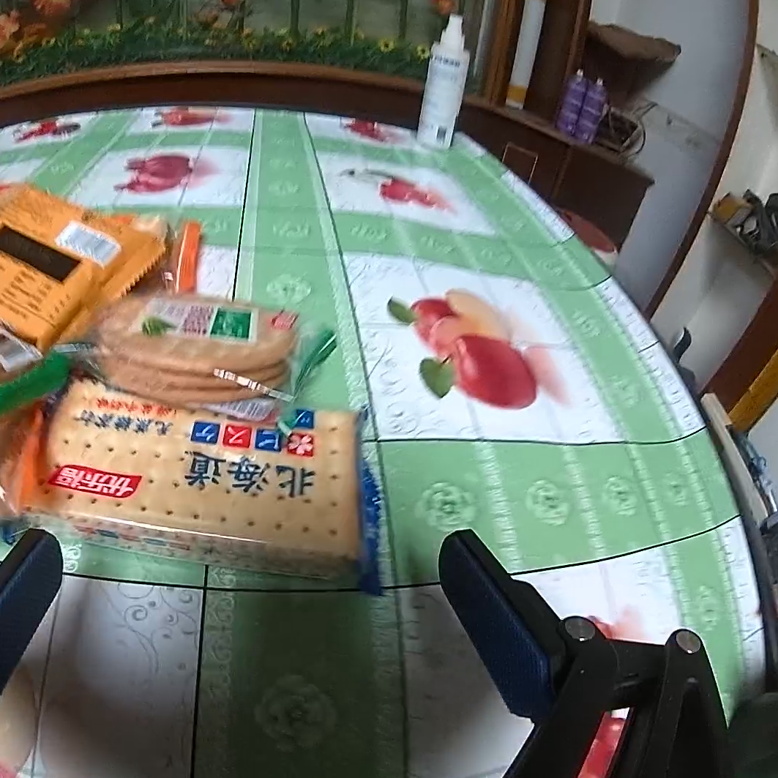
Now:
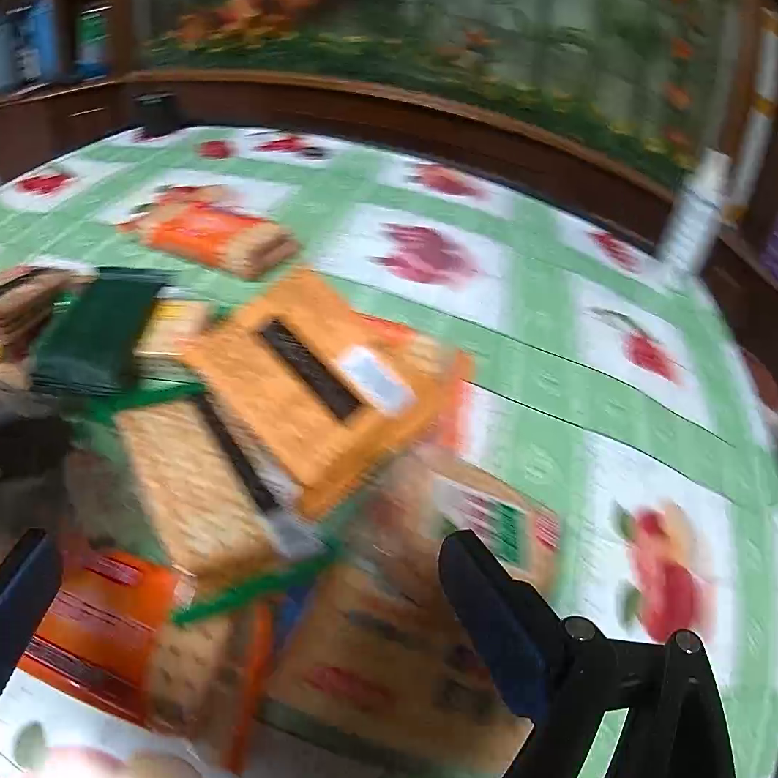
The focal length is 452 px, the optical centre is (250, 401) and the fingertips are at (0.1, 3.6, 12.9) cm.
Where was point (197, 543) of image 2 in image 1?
out of view
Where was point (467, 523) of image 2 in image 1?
[190, 325]
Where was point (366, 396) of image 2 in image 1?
[80, 256]
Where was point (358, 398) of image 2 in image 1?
[73, 258]
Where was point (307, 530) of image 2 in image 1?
[25, 347]
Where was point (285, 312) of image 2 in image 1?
[11, 220]
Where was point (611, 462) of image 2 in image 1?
[376, 271]
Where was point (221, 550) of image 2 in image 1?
out of view
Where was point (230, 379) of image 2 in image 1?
out of view
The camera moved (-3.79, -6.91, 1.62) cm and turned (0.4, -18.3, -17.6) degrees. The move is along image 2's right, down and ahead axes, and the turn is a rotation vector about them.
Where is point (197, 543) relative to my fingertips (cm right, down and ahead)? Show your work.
In image 1: out of view, so can't triangulate
Estimated depth ≈ 13.0 cm
Right of the camera ≈ -1.6 cm
Down from the camera ≈ 4.3 cm
From the fingertips = (right, down, depth) - fingertips = (-1.6, 4.3, 13.0) - (0.1, 3.6, 12.9) = (-1.7, 0.7, 0.1) cm
If I closed now, would that point be between the fingertips? yes
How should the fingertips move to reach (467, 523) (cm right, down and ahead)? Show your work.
In image 1: (190, 325)
Lens distortion: too large to triangulate
Estimated depth ≈ 14.1 cm
Right of the camera ≈ 7.6 cm
Down from the camera ≈ 4.3 cm
From the fingertips = (right, down, depth) - fingertips = (7.6, 4.3, 14.1) - (0.1, 3.6, 12.9) = (7.5, 0.7, 1.2) cm
If I closed now, would that point be between the fingertips? no
